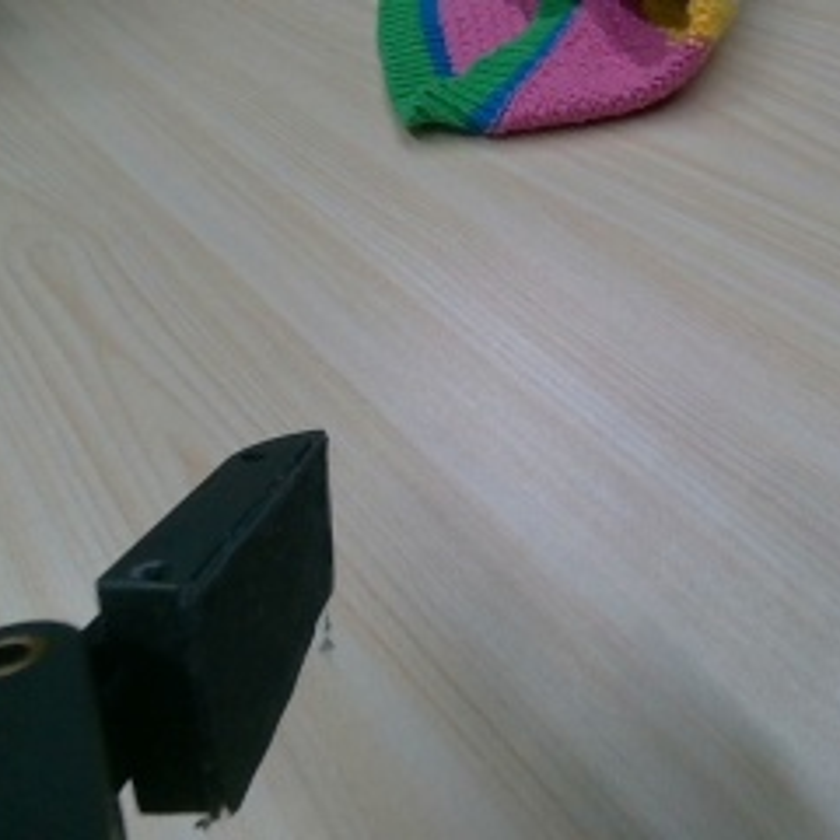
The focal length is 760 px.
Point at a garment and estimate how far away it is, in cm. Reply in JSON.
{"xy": [558, 57], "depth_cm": 24.1}
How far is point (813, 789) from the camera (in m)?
0.122
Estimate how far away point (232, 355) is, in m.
0.191
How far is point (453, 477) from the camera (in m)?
0.164
